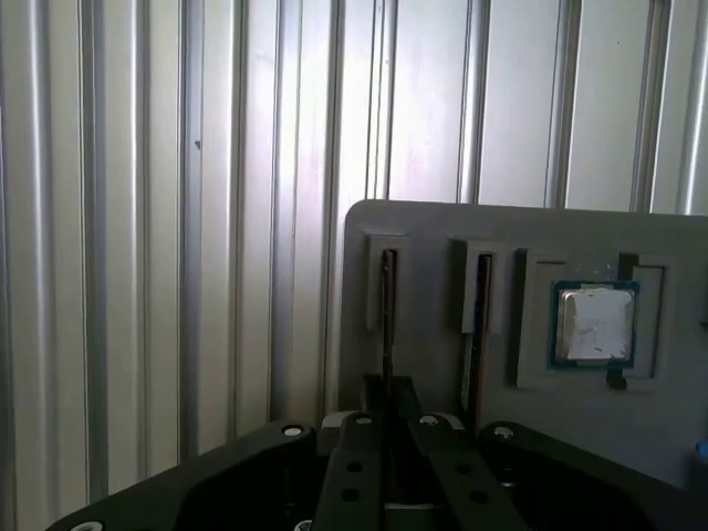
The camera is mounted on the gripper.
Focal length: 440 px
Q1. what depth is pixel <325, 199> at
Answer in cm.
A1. It's roughly 18.6 centimeters from the lens.

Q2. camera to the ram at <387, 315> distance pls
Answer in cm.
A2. Roughly 17.1 centimeters.

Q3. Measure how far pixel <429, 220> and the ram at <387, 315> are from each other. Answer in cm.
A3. The distance is about 4.3 centimeters.

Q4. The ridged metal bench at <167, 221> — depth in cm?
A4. 18.4 centimeters.

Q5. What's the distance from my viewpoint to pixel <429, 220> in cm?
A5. It's 18.0 centimeters away.

